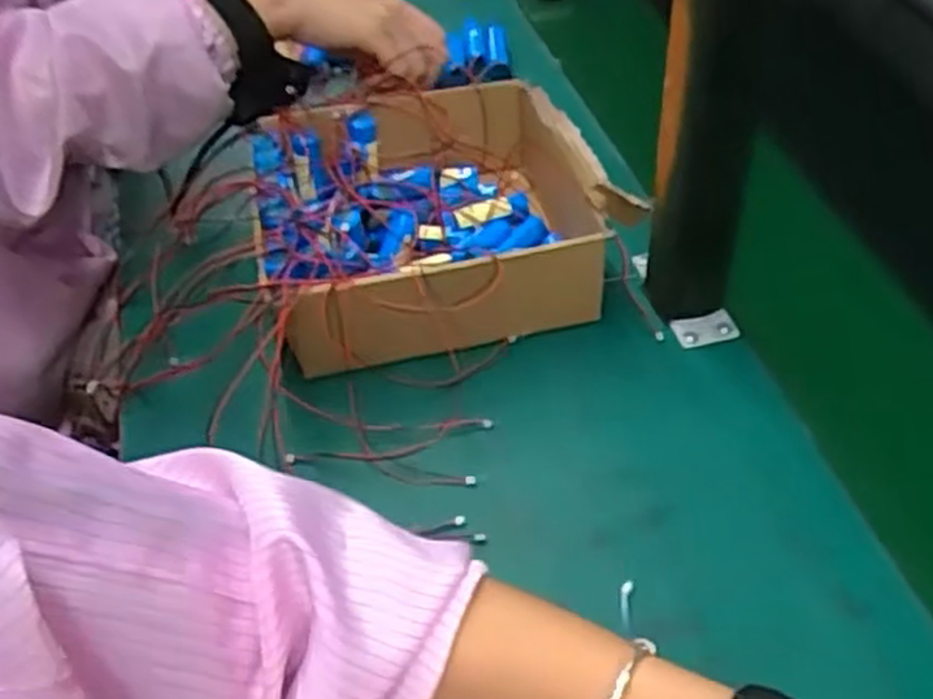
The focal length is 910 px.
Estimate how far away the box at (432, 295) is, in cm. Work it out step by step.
Edges: (286, 303), (603, 303)
Real size ≈ 21.3 cm
Size in pixels = 603 - 286 = 317 px
Distance = focal length * real size / size in pixels = 910 * 21.3 / 317 = 61.1 cm
